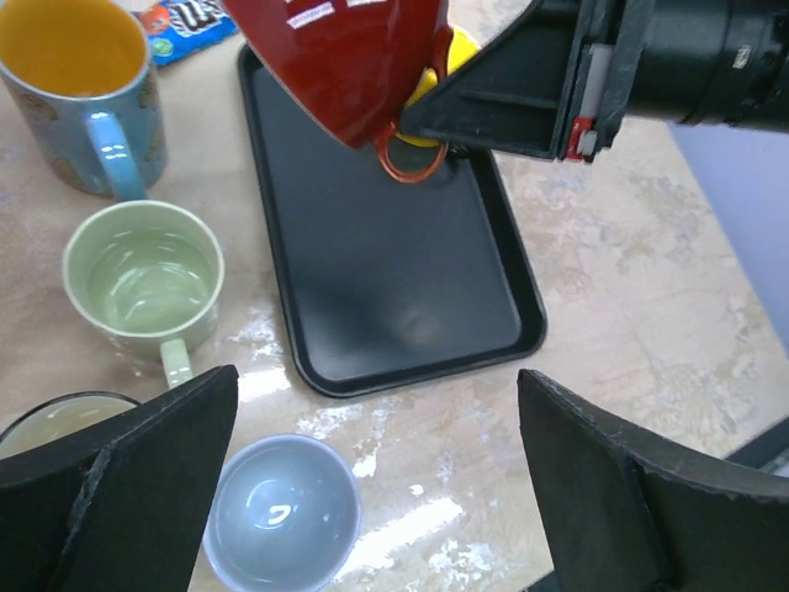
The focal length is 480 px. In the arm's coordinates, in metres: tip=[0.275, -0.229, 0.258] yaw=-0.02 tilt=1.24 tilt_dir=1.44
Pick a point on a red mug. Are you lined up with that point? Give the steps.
Red mug: at (351, 58)
Where the gripper would land if lowered straight down: (301, 431)
Error right in the image ≈ -0.012 m, after correcting for the viewing angle (in raw pixels, the point is right of the landing spot)
Error up in the image ≈ 0.137 m
Image right, in the arm's axes = (cos(yaw), sin(yaw)) = (cos(-0.02), sin(-0.02)) = (1.000, -0.020)
Image up, in the arm's axes = (-sin(yaw), cos(yaw)) = (0.020, 1.000)
Move = error right · image right + error up · image up = -0.012 · (1.000, -0.020) + 0.137 · (0.020, 1.000) = (-0.009, 0.137) m
Target = tip + move = (0.275, -0.229) + (-0.009, 0.137) = (0.266, -0.092) m
Distance to move = √((-0.009)² + 0.137²) = 0.137 m
Lined up (within 0.02 m)? 0.137 ≥ 0.02, so no
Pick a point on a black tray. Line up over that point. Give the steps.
Black tray: at (407, 283)
Where the gripper would land if lowered straight down: (301, 431)
Error right in the image ≈ 0.099 m
Error up in the image ≈ 0.145 m
Image right, in the arm's axes = (cos(yaw), sin(yaw)) = (cos(-0.02), sin(-0.02)) = (1.000, -0.020)
Image up, in the arm's axes = (-sin(yaw), cos(yaw)) = (0.020, 1.000)
Move = error right · image right + error up · image up = 0.099 · (1.000, -0.020) + 0.145 · (0.020, 1.000) = (0.102, 0.143) m
Target = tip + move = (0.275, -0.229) + (0.102, 0.143) = (0.377, -0.086) m
Distance to move = √(0.102² + 0.143²) = 0.176 m
Already lined up (within 0.02 m)? 0.176 ≥ 0.02, so no
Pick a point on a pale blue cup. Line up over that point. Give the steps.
Pale blue cup: at (102, 142)
Where the gripper would land if lowered straight down: (301, 431)
Error right in the image ≈ -0.132 m
Error up in the image ≈ 0.159 m
Image right, in the arm's axes = (cos(yaw), sin(yaw)) = (cos(-0.02), sin(-0.02)) = (1.000, -0.020)
Image up, in the arm's axes = (-sin(yaw), cos(yaw)) = (0.020, 1.000)
Move = error right · image right + error up · image up = -0.132 · (1.000, -0.020) + 0.159 · (0.020, 1.000) = (-0.129, 0.162) m
Target = tip + move = (0.275, -0.229) + (-0.129, 0.162) = (0.146, -0.067) m
Distance to move = √((-0.129)² + 0.162²) = 0.207 m
Already lined up (within 0.02 m)? 0.207 ≥ 0.02, so no
